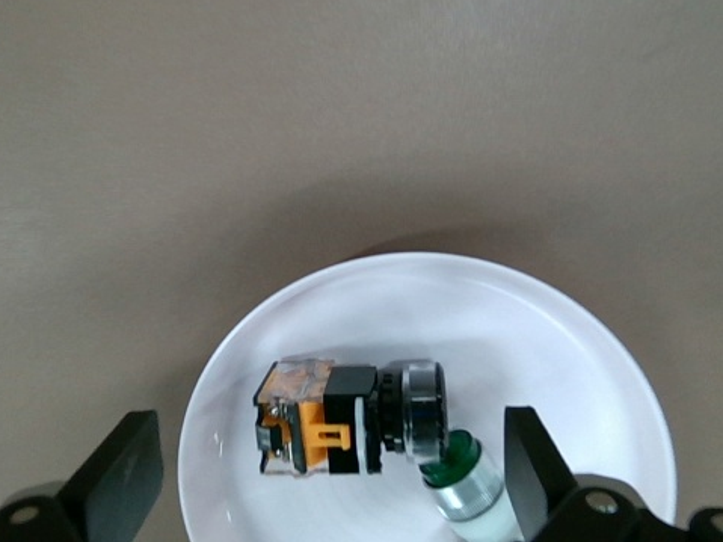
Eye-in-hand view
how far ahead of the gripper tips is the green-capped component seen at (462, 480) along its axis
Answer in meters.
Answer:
0.041 m
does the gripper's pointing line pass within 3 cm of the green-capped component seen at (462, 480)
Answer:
nope
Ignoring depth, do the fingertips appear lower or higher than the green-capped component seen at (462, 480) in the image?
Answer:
higher
